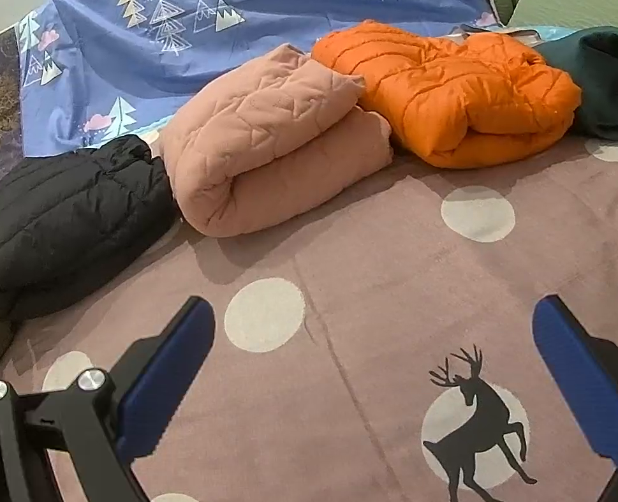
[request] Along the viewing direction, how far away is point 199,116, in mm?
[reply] It's roughly 371 mm from the lens.
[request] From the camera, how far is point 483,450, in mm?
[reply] Around 192 mm.
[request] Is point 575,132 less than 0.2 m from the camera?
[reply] no
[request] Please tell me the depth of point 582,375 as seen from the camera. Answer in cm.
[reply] I'd say 7.3 cm.
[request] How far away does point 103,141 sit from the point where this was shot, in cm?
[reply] Depth: 87.9 cm.
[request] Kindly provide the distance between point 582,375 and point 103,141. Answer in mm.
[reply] Around 1049 mm, point to point.
